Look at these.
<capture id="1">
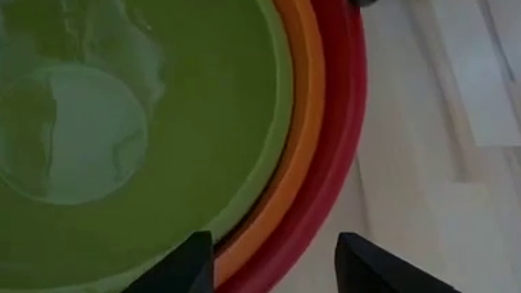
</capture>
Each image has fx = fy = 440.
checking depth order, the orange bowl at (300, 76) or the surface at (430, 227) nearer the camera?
The orange bowl at (300, 76)

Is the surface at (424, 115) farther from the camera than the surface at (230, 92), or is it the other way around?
The surface at (424, 115)

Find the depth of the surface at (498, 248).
28.8 centimeters

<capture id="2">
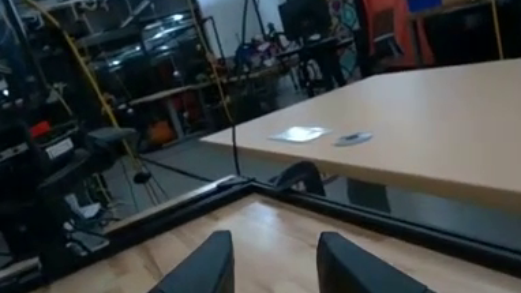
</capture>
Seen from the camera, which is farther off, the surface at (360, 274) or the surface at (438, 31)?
The surface at (438, 31)

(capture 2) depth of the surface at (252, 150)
109.3 centimeters

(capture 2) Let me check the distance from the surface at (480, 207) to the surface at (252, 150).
62.6 centimeters

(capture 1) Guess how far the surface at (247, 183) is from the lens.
15.4 centimeters

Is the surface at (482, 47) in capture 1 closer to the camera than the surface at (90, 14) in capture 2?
Yes

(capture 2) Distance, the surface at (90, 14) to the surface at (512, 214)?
566.2 centimeters

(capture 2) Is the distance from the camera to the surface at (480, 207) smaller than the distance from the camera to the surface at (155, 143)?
Yes

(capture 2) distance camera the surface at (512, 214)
50.3 centimeters

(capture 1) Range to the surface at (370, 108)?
30.5 centimeters

